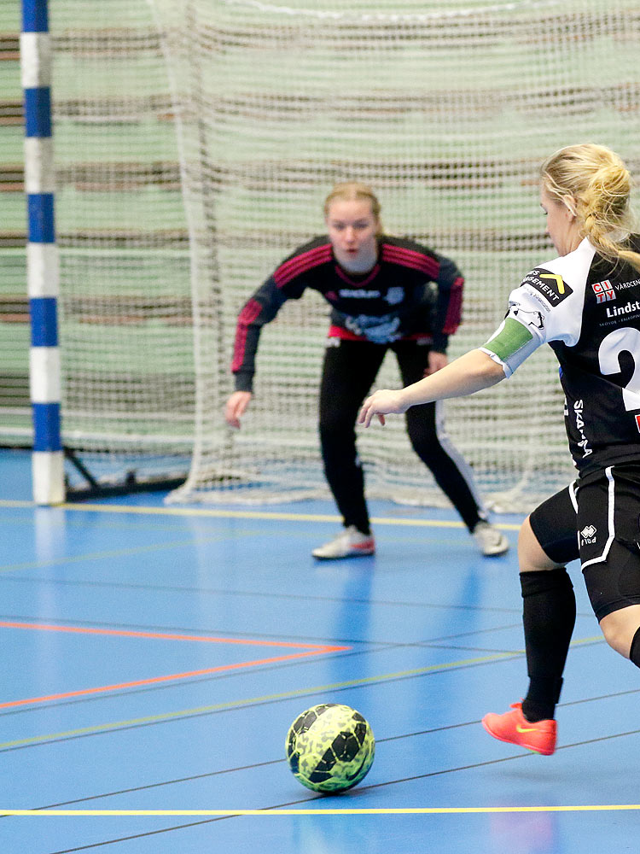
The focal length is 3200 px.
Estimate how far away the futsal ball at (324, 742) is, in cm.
728.1
